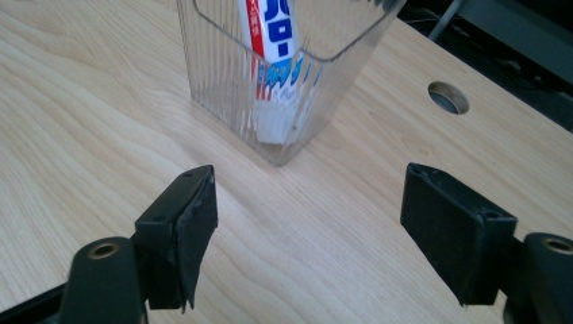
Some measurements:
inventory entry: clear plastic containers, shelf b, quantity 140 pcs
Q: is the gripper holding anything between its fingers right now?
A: no, it's empty
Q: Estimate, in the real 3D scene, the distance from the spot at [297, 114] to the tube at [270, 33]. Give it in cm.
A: The distance is about 5.5 cm.
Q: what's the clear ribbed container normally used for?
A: it's normally used for holding or storing small items.
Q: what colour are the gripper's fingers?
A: black
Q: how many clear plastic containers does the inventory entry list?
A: the entry lists 140 pcs.
